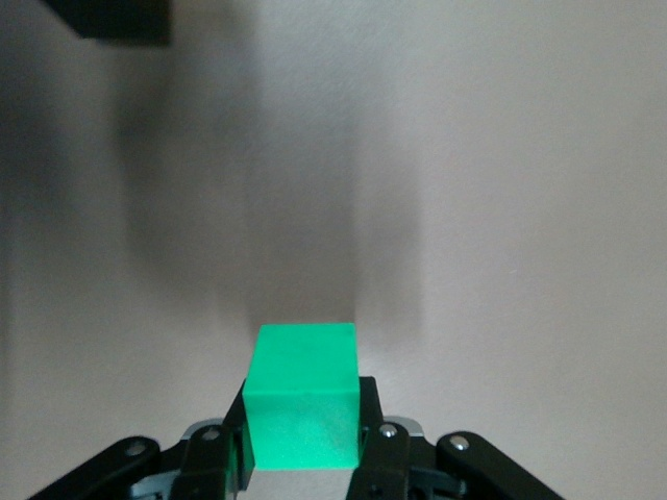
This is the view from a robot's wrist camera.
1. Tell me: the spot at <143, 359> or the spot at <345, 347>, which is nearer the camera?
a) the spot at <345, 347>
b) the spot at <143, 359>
a)
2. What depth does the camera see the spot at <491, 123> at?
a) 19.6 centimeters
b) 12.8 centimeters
a)
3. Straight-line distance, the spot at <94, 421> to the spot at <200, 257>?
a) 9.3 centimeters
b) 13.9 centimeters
a)
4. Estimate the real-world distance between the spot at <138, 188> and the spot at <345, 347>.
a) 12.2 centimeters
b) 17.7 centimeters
a)
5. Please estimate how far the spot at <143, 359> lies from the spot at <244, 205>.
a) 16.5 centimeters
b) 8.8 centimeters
b)
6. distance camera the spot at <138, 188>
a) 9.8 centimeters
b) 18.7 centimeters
b)
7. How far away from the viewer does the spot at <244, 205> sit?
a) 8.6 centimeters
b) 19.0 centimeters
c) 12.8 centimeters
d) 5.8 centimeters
b)
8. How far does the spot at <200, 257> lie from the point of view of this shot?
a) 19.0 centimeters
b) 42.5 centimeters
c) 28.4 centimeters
a)
